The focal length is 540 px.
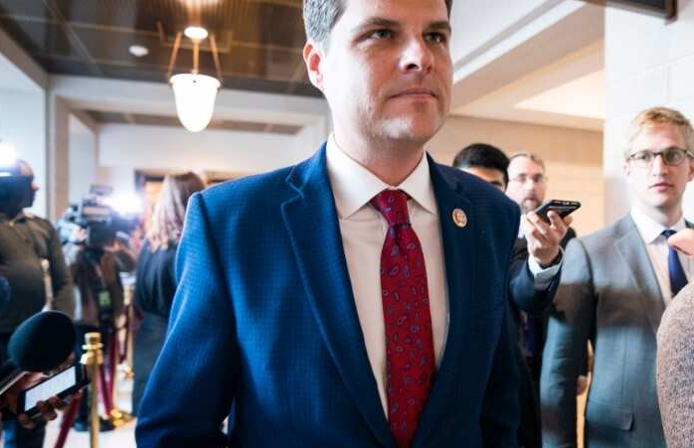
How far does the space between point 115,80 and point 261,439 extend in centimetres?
828

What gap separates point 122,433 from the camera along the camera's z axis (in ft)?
14.7

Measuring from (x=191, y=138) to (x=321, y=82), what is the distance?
36.1 ft

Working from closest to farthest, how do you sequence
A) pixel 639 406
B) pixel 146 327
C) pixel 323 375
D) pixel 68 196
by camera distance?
pixel 323 375 < pixel 639 406 < pixel 146 327 < pixel 68 196

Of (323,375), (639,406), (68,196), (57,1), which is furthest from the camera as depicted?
(68,196)

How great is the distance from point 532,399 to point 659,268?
2.65ft

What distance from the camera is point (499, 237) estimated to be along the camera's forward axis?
1.23 metres

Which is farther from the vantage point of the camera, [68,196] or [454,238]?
[68,196]

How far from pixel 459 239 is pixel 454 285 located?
0.36ft

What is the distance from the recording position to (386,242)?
41.9 inches

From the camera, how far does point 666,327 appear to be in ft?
3.74

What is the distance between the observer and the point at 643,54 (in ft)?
8.90

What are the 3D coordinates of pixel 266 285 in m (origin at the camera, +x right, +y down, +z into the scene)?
(-0.14, 0.11, 0.99)

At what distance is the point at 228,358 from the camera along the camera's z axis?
1.02 m

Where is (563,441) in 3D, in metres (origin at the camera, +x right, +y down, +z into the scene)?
(0.74, 0.74, 1.78)

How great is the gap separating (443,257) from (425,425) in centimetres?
34

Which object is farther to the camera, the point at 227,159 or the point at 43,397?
the point at 227,159

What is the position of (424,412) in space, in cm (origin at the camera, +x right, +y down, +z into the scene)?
(14, 34, 97)

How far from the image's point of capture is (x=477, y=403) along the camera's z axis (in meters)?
1.08

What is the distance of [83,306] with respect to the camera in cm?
425

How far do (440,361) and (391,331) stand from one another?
0.36 feet

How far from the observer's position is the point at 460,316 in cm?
103
